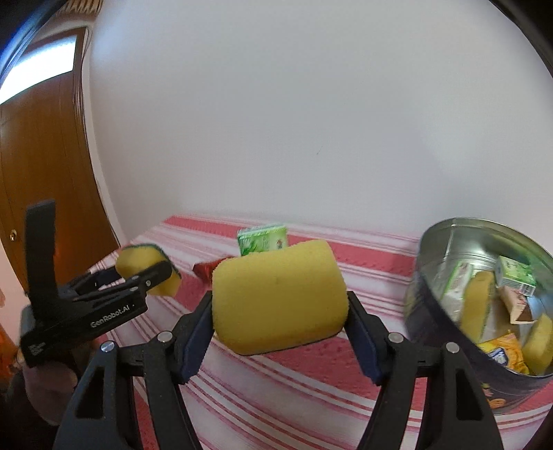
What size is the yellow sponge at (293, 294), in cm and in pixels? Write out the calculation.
True size ≈ 6.6 cm
Edges: (212, 312), (345, 284)
Apparent size = √((345 − 212)² + (312 − 284)²) = 136 px
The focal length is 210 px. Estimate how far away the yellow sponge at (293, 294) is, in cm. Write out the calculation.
Depth = focal length × true size ÷ apparent size = 210 × 6.6 ÷ 136 = 10.2 cm
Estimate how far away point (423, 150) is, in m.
0.267
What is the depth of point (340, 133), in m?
0.330
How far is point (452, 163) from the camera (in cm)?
24.7
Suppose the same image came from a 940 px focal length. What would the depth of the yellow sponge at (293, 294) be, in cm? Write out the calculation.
Depth = focal length × true size ÷ apparent size = 940 × 6.6 ÷ 136 = 45.6 cm
